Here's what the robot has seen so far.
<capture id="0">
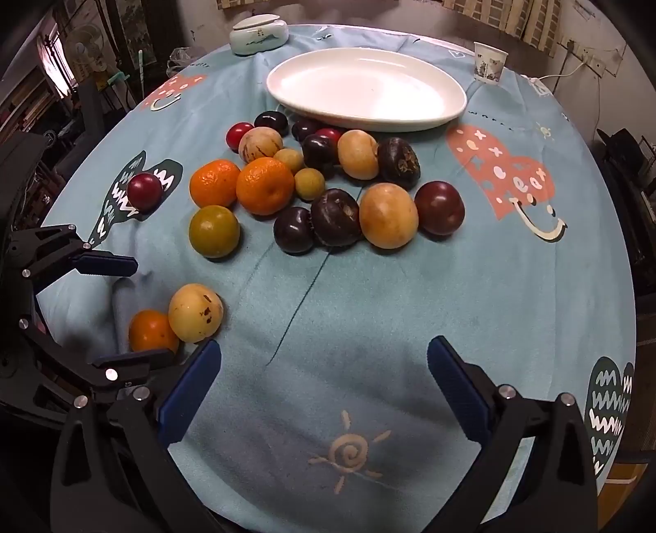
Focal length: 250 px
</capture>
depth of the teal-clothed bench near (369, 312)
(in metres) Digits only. 0.160
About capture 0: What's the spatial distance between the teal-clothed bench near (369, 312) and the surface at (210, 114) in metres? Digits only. 0.326
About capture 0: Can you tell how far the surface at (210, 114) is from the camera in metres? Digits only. 0.275
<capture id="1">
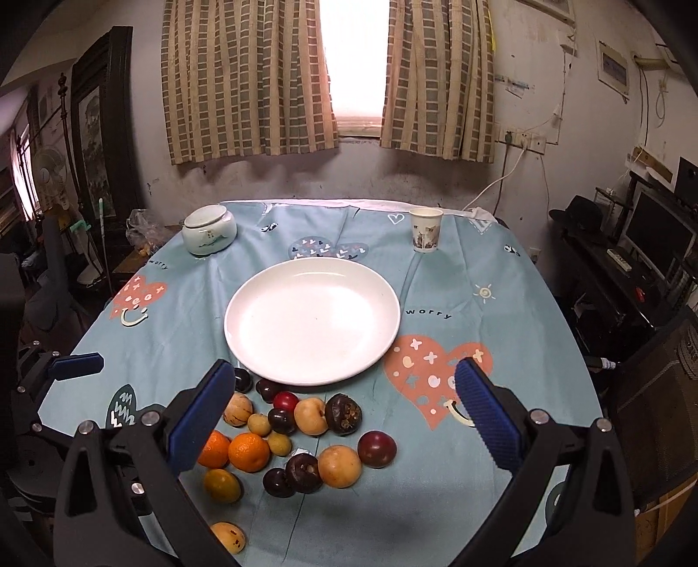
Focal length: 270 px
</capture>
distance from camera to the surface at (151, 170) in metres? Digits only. 1.197
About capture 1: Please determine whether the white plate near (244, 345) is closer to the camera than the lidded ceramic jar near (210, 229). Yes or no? yes
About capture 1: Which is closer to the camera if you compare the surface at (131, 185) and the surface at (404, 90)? surface at (404, 90)
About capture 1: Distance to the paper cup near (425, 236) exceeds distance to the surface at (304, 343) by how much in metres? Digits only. 0.157
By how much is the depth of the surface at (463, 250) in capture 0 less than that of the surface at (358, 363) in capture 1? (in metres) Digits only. 0.151
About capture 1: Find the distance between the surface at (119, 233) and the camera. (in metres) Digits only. 1.201
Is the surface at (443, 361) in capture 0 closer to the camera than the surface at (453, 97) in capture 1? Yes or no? yes
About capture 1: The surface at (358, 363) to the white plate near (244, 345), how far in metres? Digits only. 0.159
